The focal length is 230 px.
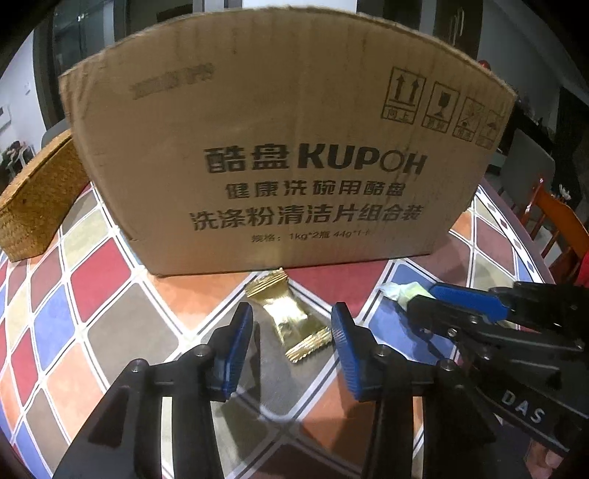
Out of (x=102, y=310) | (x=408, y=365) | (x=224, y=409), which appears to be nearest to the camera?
(x=408, y=365)

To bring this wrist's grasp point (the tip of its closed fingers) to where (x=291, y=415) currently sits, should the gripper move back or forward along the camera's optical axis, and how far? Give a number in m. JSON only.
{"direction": "back", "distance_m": 0.030}

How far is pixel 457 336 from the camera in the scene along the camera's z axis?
3.26 inches

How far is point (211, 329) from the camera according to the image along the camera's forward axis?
0.13m

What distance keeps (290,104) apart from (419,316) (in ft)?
0.41

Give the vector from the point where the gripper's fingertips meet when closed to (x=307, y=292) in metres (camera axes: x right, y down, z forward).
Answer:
(0.010, -0.007, 0.020)

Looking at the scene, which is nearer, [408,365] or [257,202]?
[408,365]

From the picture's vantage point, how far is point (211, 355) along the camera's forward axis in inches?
2.94

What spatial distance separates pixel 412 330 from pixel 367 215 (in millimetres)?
84

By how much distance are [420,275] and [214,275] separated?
15.9cm

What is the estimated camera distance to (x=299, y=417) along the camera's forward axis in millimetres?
100

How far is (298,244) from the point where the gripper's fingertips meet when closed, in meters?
0.04

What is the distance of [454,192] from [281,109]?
11.4 centimetres

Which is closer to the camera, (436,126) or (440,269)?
(436,126)

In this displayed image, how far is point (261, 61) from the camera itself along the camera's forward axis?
0.06 metres

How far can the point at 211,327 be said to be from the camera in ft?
0.43

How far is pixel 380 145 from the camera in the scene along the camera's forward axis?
86 mm

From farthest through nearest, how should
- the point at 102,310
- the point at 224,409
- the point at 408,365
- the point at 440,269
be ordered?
the point at 440,269, the point at 102,310, the point at 224,409, the point at 408,365

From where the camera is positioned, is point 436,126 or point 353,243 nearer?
point 436,126

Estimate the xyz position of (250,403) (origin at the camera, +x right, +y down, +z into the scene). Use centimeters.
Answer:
(-2.3, 8.5, 10.4)

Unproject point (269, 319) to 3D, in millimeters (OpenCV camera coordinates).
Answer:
(-14, 43, 137)

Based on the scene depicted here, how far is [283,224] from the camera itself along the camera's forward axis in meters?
0.12

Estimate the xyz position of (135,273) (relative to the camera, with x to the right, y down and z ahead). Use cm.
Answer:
(-12.7, 1.9, 15.2)

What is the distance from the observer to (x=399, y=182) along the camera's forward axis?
10.4 centimetres

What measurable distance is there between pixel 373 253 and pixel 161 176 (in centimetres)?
14.1

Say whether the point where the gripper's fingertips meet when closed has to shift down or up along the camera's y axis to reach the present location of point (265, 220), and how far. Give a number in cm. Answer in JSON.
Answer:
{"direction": "up", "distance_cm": 5.0}

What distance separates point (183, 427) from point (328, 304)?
117 mm
